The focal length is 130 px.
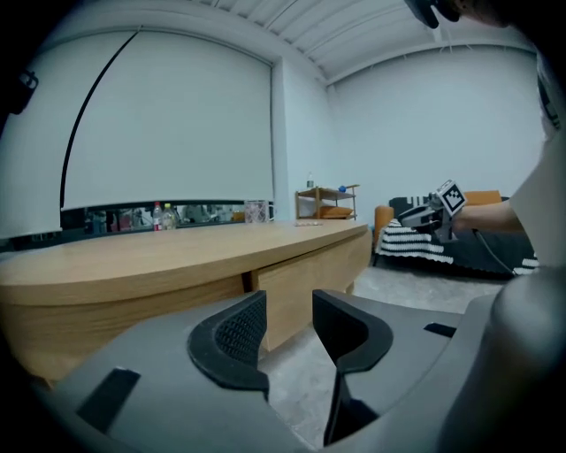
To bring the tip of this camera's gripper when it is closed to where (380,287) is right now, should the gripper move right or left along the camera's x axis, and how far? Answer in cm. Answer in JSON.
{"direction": "right", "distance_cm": 61.5}

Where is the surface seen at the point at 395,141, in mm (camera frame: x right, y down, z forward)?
(1318, -1022, 1176)

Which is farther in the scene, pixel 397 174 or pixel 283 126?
pixel 397 174

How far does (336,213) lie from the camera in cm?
123.9

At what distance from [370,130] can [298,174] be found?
1270 mm

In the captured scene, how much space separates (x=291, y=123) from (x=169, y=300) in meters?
1.514

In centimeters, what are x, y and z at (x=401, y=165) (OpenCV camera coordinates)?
(134.9, -71.1, 118.8)

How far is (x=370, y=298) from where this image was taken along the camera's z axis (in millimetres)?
631

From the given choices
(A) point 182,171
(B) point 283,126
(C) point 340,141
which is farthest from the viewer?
(C) point 340,141

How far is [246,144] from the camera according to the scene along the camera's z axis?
1.067 meters

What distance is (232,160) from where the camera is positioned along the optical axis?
99.9 cm

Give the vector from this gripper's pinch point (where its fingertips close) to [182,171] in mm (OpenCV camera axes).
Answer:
(-730, -437, 652)

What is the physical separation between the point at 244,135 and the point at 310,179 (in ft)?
2.377

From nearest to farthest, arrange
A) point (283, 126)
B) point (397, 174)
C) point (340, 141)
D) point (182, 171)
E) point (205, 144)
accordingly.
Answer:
1. point (182, 171)
2. point (205, 144)
3. point (283, 126)
4. point (397, 174)
5. point (340, 141)

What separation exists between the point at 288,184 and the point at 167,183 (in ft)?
3.059

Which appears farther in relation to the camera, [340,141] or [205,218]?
[340,141]

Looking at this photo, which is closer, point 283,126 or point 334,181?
point 283,126

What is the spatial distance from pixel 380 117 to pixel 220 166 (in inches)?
78.59

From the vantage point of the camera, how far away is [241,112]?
1.001 m

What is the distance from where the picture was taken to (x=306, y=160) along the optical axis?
1281 millimetres

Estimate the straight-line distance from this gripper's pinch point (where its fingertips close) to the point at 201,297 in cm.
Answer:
9.4

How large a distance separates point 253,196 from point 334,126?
5.624 ft

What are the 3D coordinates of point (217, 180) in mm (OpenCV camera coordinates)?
(-529, -347, 936)

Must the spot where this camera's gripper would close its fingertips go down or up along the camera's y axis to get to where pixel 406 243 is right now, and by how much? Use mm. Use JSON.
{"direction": "down", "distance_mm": 77}

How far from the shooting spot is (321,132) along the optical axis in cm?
146.3

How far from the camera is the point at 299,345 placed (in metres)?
0.401

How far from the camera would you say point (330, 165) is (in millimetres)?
1582
